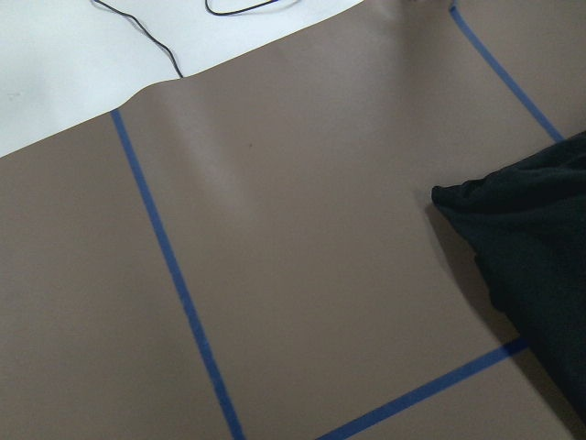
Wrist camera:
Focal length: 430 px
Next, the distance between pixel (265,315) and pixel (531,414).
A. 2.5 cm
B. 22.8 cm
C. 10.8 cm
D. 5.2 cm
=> B.
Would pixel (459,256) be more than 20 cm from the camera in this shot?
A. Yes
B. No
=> A.
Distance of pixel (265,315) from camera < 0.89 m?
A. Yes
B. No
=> A.
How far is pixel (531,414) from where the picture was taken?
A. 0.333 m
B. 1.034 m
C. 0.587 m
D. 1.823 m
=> A.
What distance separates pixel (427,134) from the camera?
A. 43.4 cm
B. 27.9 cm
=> A.
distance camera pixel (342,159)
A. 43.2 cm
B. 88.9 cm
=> A.
